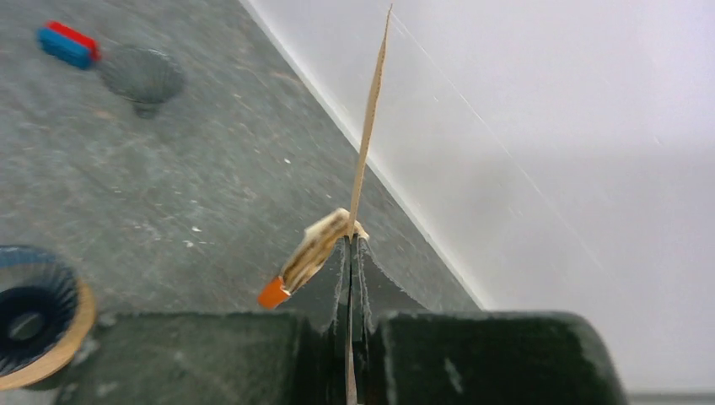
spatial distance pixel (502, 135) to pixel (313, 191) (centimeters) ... 32.9
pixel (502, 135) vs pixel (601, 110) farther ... pixel (502, 135)
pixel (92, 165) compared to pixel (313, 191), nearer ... pixel (92, 165)
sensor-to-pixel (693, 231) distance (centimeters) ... 44.8
